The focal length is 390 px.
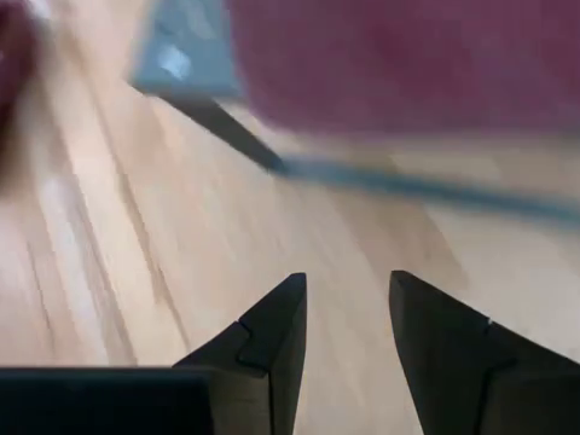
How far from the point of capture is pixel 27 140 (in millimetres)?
391

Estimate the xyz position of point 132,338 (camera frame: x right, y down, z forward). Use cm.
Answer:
(-12.1, 9.3, 30.3)

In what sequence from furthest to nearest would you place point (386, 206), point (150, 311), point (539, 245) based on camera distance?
1. point (150, 311)
2. point (386, 206)
3. point (539, 245)

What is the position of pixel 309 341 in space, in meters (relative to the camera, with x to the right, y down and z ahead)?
(0.013, 0.080, 0.249)

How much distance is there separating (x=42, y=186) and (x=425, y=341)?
394mm

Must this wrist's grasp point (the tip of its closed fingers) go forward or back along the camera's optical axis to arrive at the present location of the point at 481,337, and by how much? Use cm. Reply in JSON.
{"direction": "back", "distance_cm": 4.3}

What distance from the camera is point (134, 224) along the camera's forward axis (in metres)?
0.322

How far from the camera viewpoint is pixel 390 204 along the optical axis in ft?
0.808

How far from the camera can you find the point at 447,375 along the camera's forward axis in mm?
69

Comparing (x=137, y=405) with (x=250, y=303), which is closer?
(x=137, y=405)

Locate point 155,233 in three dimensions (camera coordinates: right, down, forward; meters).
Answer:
(-0.106, 0.013, 0.312)

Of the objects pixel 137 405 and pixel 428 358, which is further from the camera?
pixel 428 358

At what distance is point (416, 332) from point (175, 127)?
11.26 inches

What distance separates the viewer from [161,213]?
313 mm

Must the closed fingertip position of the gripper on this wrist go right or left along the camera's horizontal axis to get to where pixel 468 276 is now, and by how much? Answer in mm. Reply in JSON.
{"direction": "right", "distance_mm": 88}

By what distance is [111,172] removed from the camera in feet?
1.118

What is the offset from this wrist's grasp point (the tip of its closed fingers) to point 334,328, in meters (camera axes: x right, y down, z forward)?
(0.012, 0.051, 0.137)

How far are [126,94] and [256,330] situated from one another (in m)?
0.338

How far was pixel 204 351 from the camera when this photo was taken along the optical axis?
0.209 ft

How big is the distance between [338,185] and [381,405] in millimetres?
139

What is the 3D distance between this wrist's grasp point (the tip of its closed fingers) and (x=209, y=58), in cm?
9.6

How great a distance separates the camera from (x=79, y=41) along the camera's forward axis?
386 millimetres

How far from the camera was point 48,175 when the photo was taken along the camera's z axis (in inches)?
14.59

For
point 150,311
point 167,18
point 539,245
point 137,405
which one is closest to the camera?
point 137,405

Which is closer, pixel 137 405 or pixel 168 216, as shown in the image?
pixel 137 405

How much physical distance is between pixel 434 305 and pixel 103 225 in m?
0.316
